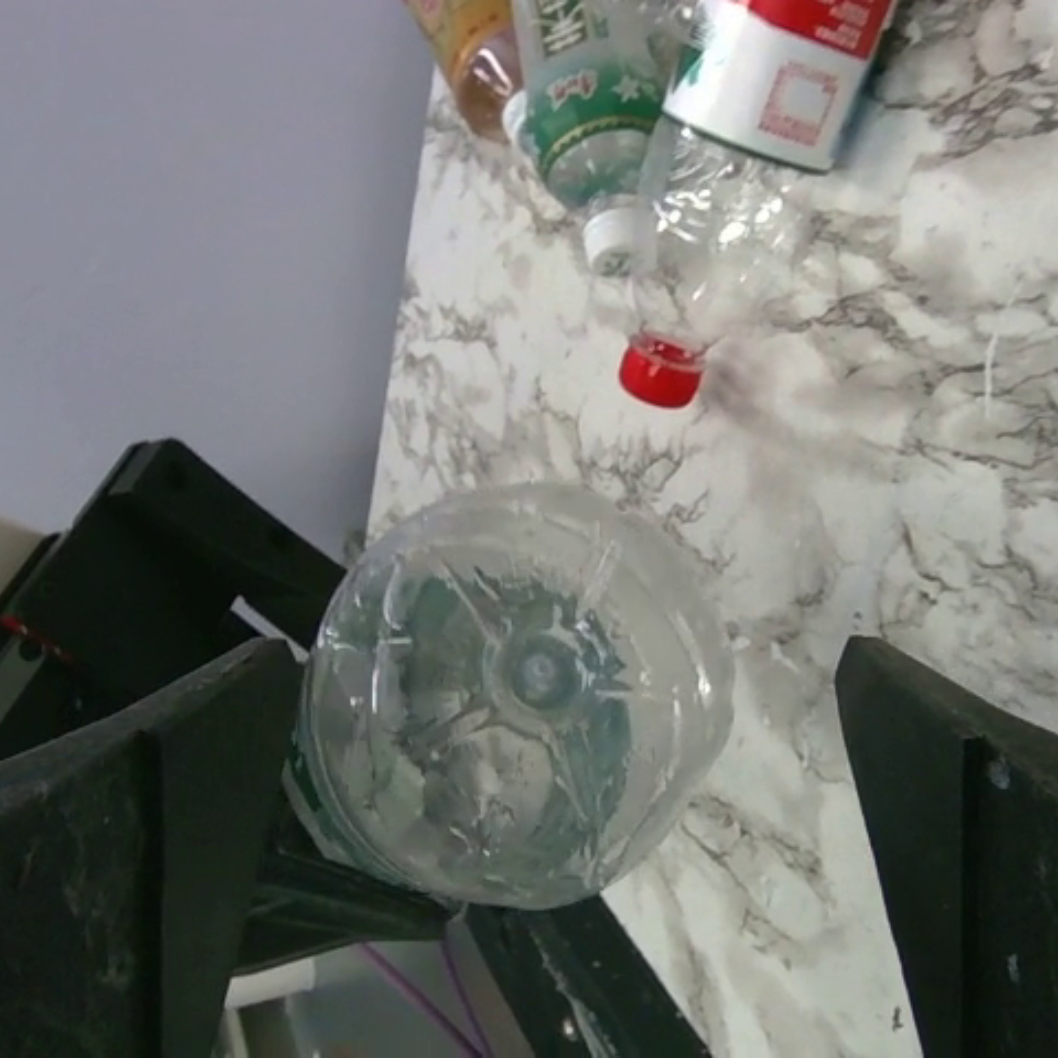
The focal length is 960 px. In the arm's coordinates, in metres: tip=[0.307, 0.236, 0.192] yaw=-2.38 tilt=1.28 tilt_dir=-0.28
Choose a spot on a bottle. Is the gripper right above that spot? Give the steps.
Bottle: at (516, 715)
Going straight down, the gripper lands at: (560, 653)
Gap right in the image ≈ -0.002 m
Gap up in the image ≈ -0.009 m
Image right, in the arm's axes = (cos(yaw), sin(yaw)) = (cos(-2.38), sin(-2.38)) = (-0.724, -0.690)
Image up, in the arm's axes = (-sin(yaw), cos(yaw)) = (0.690, -0.724)
Move = gap right · image right + gap up · image up = -0.002 · (-0.724, -0.690) + (-0.009) · (0.690, -0.724) = (-0.005, 0.008) m
New position = tip + move = (0.307, 0.236) + (-0.005, 0.008) = (0.302, 0.244) m
Distance to move = √((-0.005)² + 0.008²) = 0.009 m
Lined up (within 0.02 m)? 0.009 < 0.02, so yes
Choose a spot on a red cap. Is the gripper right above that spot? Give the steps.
Red cap: at (657, 373)
Going straight down, the gripper lands at: (560, 653)
Gap right in the image ≈ -0.165 m, ignoring height (the point only appears right of the landing spot because of the viewpoint)
Gap up in the image ≈ 0.102 m
Image right, in the arm's axes = (cos(yaw), sin(yaw)) = (cos(-2.38), sin(-2.38)) = (-0.724, -0.690)
Image up, in the arm's axes = (-sin(yaw), cos(yaw)) = (0.690, -0.724)
Move = gap right · image right + gap up · image up = -0.165 · (-0.724, -0.690) + 0.102 · (0.690, -0.724) = (0.190, 0.040) m
New position = tip + move = (0.307, 0.236) + (0.190, 0.040) = (0.497, 0.276) m
Distance to move = √(0.190² + 0.040²) = 0.194 m
Lined up (within 0.02 m)? 0.194 ≥ 0.02, so no
